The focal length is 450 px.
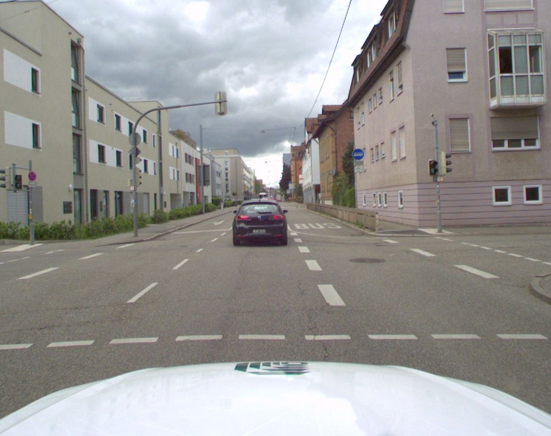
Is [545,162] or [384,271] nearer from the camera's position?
[384,271]

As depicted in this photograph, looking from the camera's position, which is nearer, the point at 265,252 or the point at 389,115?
the point at 265,252

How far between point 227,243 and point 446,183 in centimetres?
939

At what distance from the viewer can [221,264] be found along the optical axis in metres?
10.3

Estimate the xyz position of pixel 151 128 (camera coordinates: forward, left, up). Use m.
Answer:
(45.29, 12.70, 9.10)

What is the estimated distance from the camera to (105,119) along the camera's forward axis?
3249cm

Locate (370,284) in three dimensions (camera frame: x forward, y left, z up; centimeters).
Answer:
(786, -163, -111)

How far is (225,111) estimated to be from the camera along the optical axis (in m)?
19.4

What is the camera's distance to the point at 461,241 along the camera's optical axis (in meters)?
14.1

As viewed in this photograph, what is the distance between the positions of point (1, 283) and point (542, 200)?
61.9ft

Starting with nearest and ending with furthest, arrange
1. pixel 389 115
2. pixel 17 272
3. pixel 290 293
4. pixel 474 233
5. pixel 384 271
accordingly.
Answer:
pixel 290 293 → pixel 384 271 → pixel 17 272 → pixel 474 233 → pixel 389 115

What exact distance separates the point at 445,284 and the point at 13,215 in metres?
20.3

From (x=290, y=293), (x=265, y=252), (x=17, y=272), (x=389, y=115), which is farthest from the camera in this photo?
(x=389, y=115)

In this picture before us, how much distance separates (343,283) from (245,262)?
3.24 m

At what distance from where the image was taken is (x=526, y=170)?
18223 mm

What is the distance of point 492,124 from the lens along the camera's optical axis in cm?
1818

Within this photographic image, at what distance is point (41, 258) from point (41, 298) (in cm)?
671

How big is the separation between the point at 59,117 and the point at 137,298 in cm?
2220

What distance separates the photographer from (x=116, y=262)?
11.3 meters

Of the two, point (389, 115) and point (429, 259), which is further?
point (389, 115)

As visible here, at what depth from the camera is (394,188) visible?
21.6 m

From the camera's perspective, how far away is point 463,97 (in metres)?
18.1

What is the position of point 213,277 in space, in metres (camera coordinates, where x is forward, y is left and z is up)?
(8.59, 1.18, -1.11)
